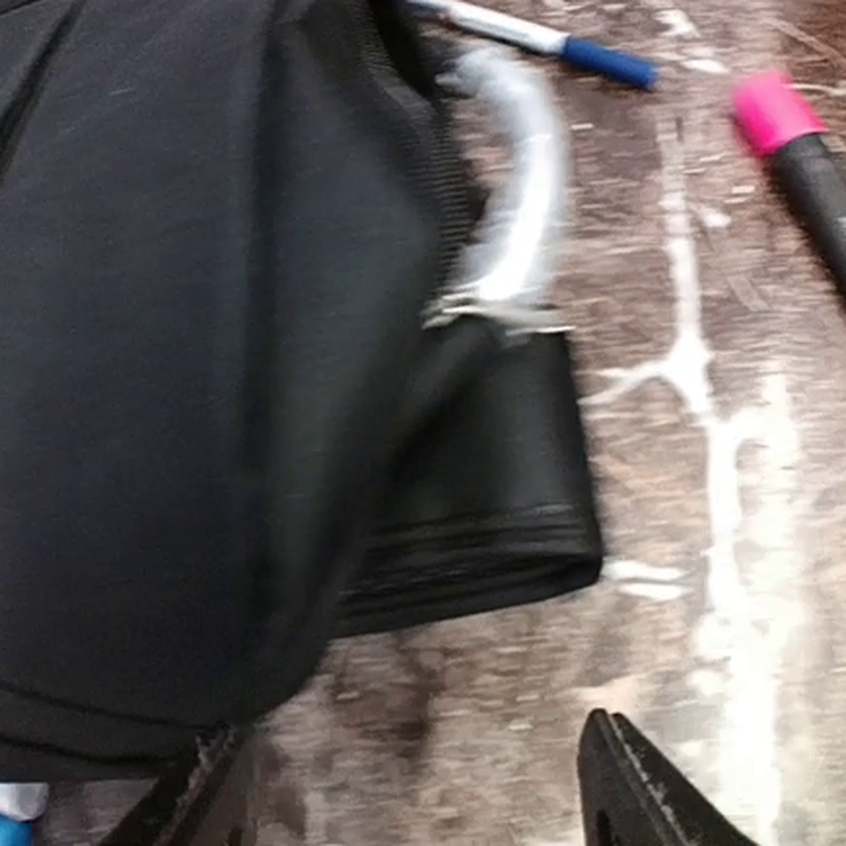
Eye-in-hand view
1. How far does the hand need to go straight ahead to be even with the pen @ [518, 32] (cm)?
22.0 centimetres.
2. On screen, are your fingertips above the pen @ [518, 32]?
No.
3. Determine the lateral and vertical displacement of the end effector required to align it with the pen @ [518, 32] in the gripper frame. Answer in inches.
1.7 inches to the right; 5.0 inches up.
